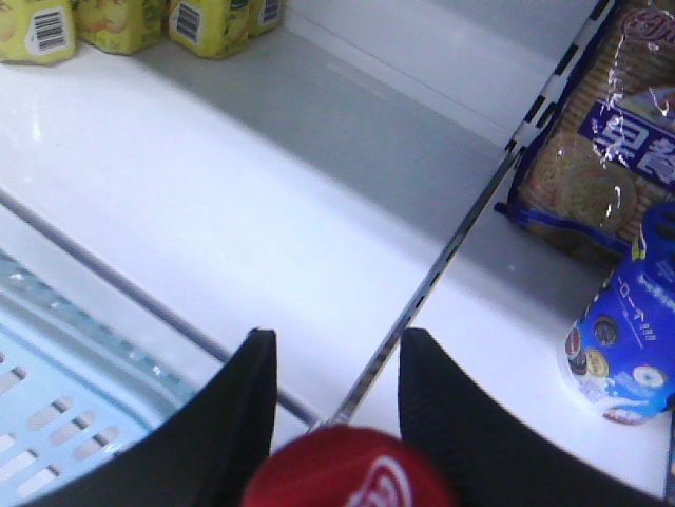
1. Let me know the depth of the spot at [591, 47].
0.356 m
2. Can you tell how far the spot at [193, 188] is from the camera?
0.346 m
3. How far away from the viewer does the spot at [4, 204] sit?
0.304 m
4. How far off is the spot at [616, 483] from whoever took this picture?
0.062 m
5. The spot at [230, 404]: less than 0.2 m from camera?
Yes
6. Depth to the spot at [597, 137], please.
0.354 m
